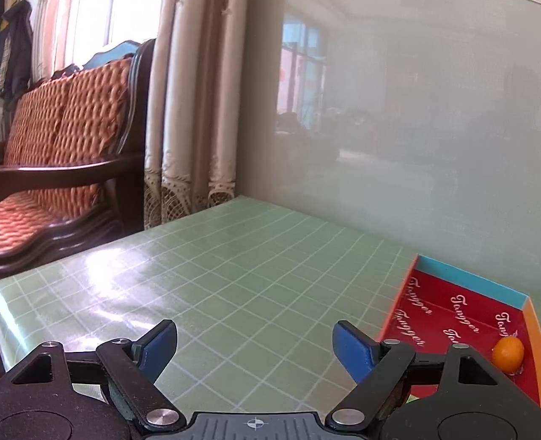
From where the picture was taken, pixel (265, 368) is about 24.1 cm away.
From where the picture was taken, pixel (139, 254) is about 38.9 cm away.
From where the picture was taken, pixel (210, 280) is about 35.7 cm away.
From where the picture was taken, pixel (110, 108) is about 73.4 cm away.
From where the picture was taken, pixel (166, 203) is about 66.7 cm away.
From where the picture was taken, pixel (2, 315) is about 23.1 cm away.
